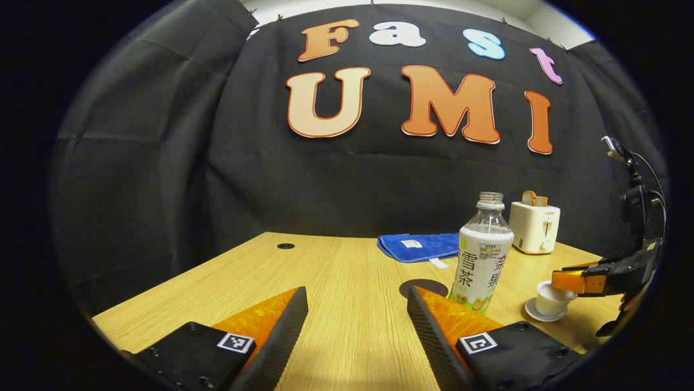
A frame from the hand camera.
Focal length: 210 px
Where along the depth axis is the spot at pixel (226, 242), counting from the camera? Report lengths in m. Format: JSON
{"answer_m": 0.752}
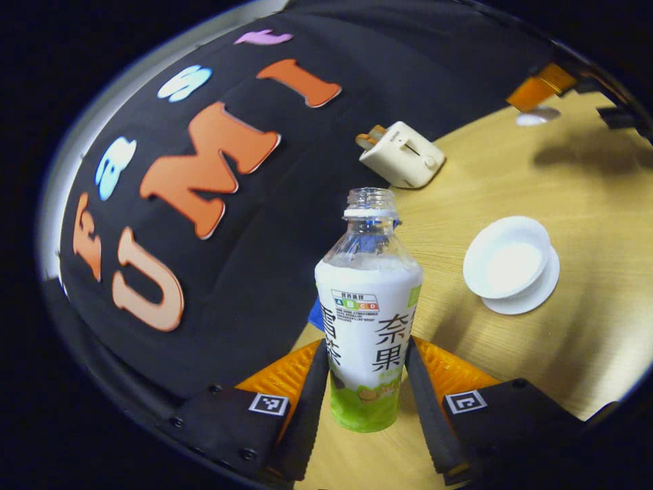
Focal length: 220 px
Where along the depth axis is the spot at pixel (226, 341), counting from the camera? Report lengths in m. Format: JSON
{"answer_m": 0.608}
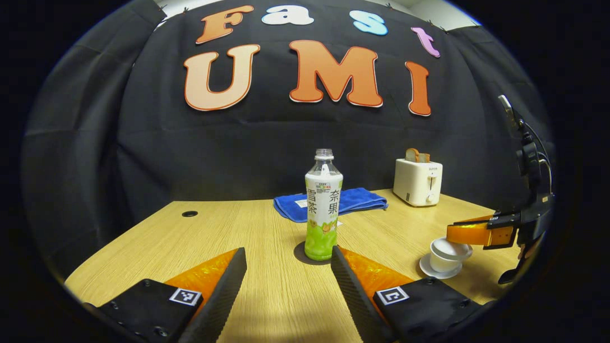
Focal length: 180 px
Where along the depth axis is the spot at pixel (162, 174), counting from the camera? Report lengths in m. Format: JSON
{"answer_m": 0.564}
